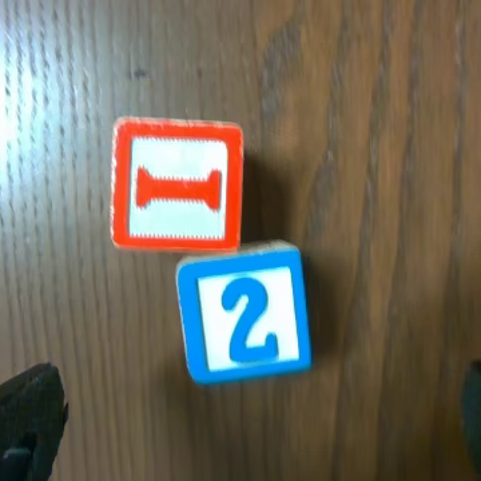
- true width of the block located at (241, 287): 3 cm
